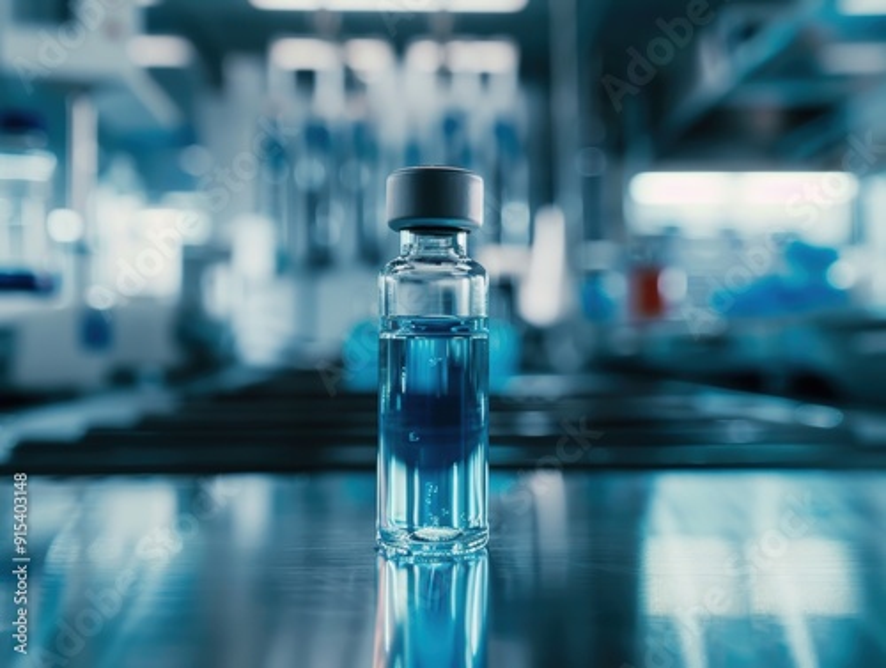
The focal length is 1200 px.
<question>Compute the depth of the glass vial at (435, 369) in camera coordinates. Answer in metres. A rough figure will do. Number only.</question>
<answer>0.18</answer>
<question>Compute the depth of point (392, 452) in camera coordinates. Answer in metres. A rough figure will do. Number only.</question>
<answer>0.18</answer>
<question>Compute the depth of point (435, 504) in camera coordinates. Answer in metres. A rough figure will do. Number only.</question>
<answer>0.18</answer>
<question>Compute the depth of point (447, 388) in camera coordinates. Answer in metres. A rough figure will do. Number only.</question>
<answer>0.18</answer>
